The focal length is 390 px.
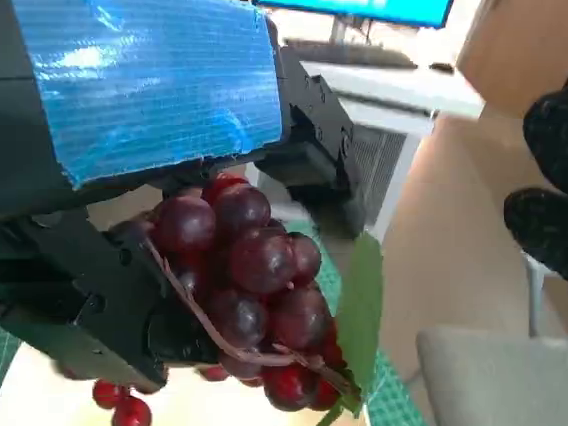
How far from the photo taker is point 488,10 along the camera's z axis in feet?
11.781

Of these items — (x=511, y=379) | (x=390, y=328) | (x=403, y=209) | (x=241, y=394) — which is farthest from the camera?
(x=403, y=209)

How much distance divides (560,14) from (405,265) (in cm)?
279.5

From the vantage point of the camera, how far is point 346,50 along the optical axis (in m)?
1.280

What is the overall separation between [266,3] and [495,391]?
1.173m

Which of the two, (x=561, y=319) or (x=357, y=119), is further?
(x=561, y=319)

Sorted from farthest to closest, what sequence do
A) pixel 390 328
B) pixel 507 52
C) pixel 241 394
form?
pixel 507 52, pixel 390 328, pixel 241 394

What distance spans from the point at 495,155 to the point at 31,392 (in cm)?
333.8

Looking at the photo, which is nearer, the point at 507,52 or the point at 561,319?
the point at 561,319

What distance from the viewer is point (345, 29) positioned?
4.394ft

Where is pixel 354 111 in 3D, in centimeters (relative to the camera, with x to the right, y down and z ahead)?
(21.4, -30.8, 119.9)

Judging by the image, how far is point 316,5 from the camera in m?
1.190

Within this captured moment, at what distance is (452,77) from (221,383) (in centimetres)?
130.6

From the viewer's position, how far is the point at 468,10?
3610mm

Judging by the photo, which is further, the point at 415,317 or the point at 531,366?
the point at 415,317

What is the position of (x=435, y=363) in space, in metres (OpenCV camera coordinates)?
(0.329, 0.328, 0.837)

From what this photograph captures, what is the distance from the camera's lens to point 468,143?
311.4 centimetres

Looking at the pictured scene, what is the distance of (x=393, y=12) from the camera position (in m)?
1.211

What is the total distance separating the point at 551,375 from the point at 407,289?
2.628ft

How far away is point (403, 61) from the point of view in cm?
128.9

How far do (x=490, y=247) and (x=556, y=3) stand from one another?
2436 mm

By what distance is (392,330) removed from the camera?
1.442m

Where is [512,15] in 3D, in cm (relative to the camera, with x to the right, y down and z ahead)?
(199.7, -172.5, 342.6)
